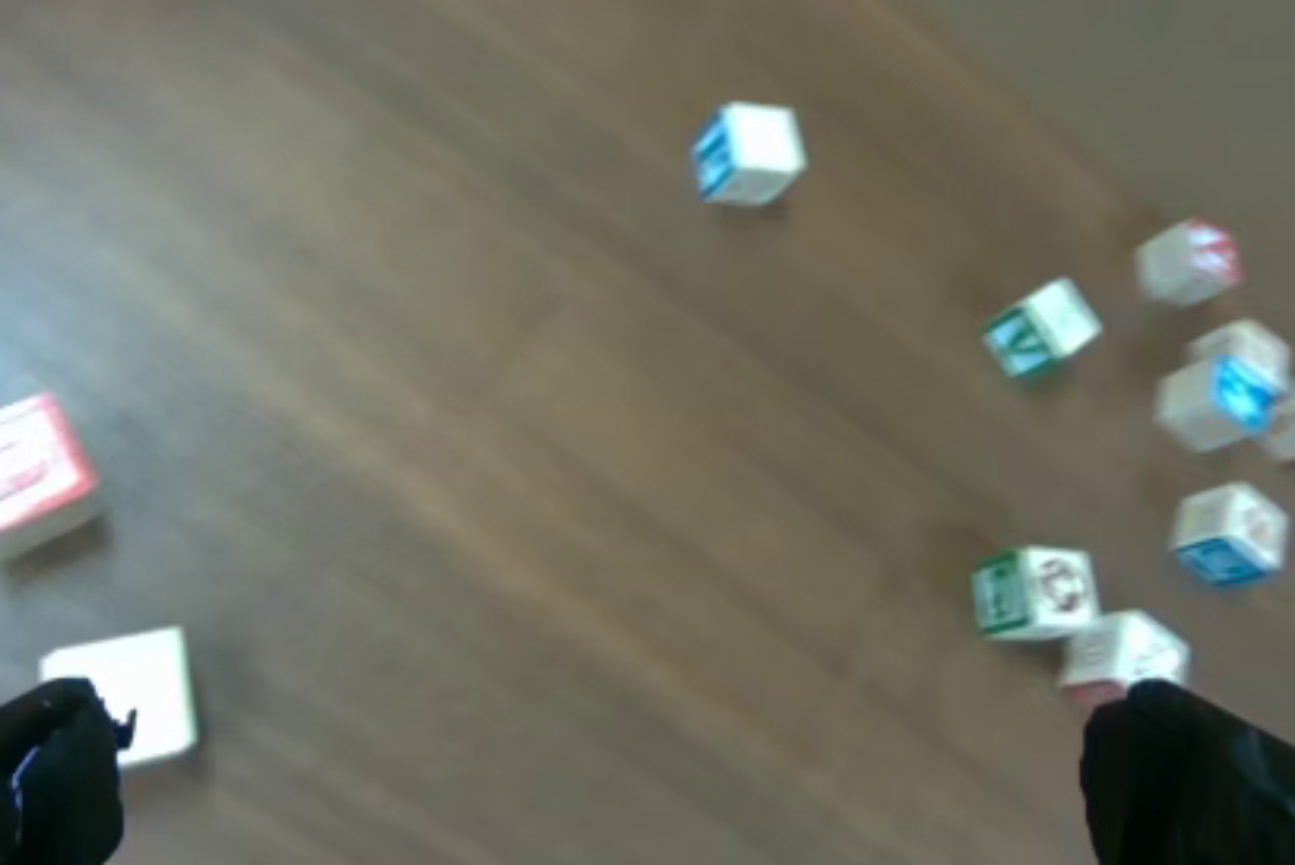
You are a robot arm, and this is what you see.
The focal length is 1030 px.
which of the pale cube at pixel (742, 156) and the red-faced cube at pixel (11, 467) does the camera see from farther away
Ranking the pale cube at pixel (742, 156) and the red-faced cube at pixel (11, 467) by depth, the farther comes out as the pale cube.
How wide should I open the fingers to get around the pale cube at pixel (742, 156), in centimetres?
The span of the pale cube at pixel (742, 156) from edge to edge is 4.4 centimetres.
